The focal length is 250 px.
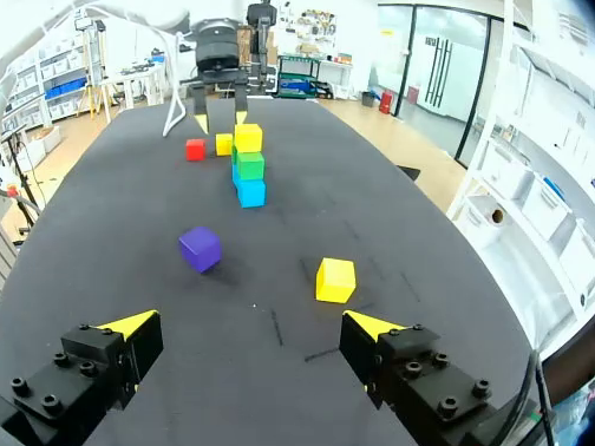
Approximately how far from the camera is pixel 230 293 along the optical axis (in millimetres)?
218

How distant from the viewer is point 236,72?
0.360m

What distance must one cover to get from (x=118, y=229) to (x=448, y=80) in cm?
426.2

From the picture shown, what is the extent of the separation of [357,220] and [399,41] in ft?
15.475

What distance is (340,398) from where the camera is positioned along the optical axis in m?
0.158

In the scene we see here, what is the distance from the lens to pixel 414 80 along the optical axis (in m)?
3.405

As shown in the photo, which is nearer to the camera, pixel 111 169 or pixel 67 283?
pixel 67 283

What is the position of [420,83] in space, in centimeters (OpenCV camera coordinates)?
(214.8, -230.0, 332.6)

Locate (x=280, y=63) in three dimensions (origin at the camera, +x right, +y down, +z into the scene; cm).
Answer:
(-18.0, -252.1, 335.1)

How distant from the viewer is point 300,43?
3476mm

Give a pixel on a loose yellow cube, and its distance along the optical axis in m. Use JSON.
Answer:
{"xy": [335, 280], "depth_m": 0.214}

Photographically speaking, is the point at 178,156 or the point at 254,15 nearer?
the point at 178,156

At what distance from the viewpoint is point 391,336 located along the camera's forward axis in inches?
2.86

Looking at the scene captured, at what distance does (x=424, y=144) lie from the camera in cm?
301.0

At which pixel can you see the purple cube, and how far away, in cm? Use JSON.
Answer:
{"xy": [200, 248], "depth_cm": 21.5}

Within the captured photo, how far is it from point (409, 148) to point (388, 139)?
27.0 centimetres

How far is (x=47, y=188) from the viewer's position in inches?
52.62

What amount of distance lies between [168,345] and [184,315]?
0.032 m

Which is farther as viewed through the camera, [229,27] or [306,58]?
[306,58]
